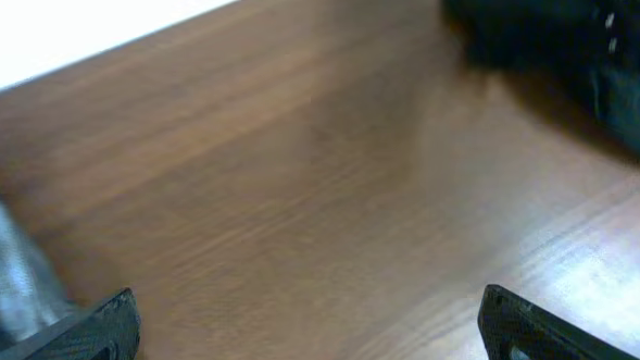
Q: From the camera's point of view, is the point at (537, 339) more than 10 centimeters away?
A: nope
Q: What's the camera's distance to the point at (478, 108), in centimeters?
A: 39.8 centimeters
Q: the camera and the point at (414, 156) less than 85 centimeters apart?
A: yep
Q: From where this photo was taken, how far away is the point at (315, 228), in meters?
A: 0.339 meters
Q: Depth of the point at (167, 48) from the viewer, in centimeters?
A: 36.9 centimeters
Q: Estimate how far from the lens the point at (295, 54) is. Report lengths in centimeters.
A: 38.6 centimeters
